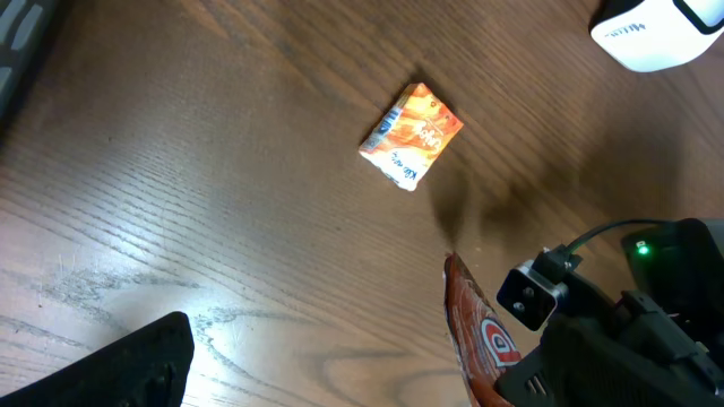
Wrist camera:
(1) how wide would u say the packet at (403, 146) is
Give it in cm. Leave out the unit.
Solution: 7.1
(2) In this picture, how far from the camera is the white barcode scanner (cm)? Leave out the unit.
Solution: 31.9
